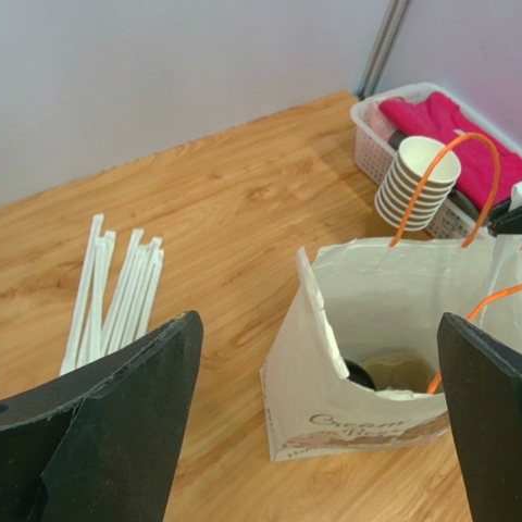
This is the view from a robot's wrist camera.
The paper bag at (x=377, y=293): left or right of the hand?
Right.
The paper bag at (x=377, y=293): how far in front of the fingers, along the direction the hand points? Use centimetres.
20.3cm.
